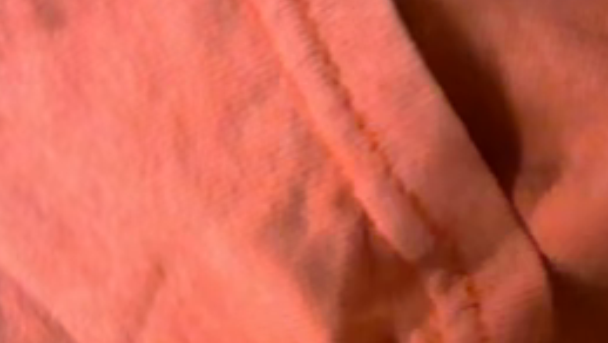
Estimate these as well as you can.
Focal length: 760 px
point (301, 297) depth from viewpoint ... 3 inches.
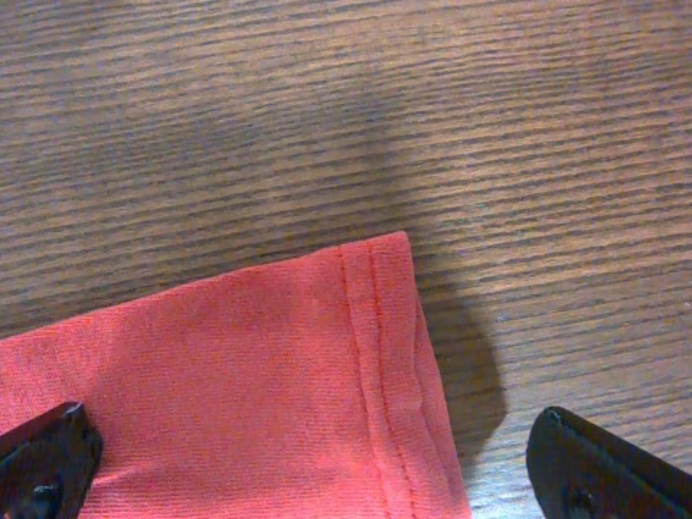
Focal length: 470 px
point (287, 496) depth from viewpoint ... 4 inches.
